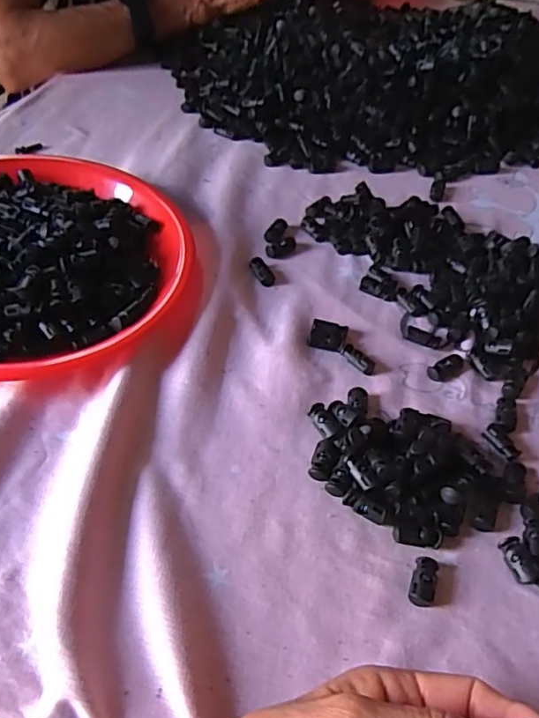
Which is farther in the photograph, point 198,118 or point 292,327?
point 198,118

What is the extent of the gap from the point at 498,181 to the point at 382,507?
0.429m

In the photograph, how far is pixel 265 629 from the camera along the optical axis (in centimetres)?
29.1

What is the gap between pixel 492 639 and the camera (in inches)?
12.06

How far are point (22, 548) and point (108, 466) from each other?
6.7 centimetres

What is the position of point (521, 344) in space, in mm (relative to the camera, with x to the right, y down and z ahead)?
(190, -8, 452)

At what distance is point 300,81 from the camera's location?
630 millimetres

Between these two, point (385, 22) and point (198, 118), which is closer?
point (198, 118)

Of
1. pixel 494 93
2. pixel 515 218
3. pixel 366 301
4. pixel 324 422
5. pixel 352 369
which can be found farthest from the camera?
pixel 494 93

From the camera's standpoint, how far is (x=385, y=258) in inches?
20.07

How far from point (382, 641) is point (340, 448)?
0.120 meters

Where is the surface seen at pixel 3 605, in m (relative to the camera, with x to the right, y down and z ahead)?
(-0.142, 0.132, 0.276)

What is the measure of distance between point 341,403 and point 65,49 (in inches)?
20.85

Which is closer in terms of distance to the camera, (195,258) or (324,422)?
(324,422)

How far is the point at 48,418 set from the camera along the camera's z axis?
0.359 m

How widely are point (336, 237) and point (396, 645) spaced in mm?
348

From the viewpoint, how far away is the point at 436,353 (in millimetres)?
447

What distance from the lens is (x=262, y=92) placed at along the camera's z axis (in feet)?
2.042

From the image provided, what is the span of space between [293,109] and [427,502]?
1.451 ft

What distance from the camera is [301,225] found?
531mm

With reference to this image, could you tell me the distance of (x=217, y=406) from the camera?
387 millimetres

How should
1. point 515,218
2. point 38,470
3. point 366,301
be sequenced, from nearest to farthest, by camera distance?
point 38,470 < point 366,301 < point 515,218

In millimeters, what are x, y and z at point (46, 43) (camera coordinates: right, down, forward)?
(-245, -337, 642)
